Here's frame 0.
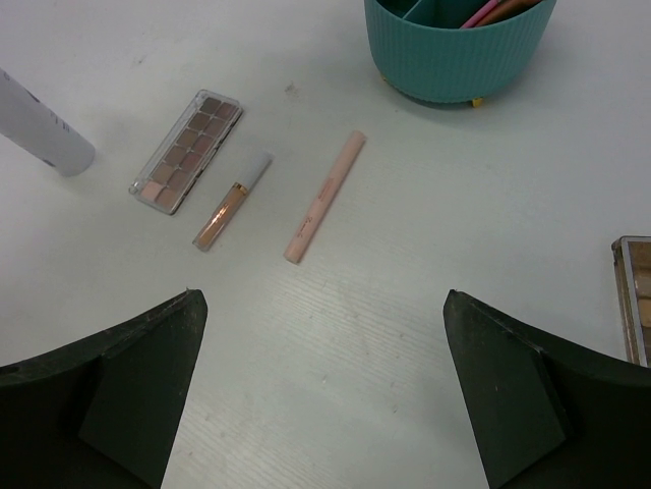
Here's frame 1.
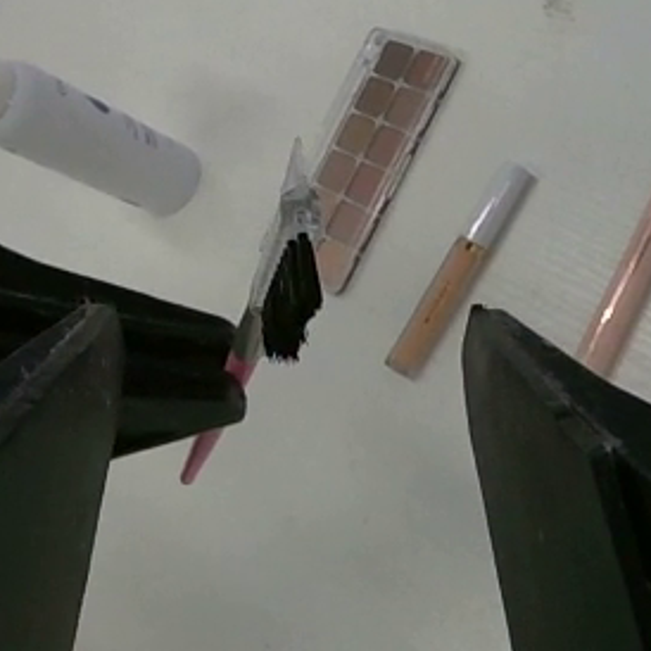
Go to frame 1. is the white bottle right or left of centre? Left.
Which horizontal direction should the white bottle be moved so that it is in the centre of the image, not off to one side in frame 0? Right.
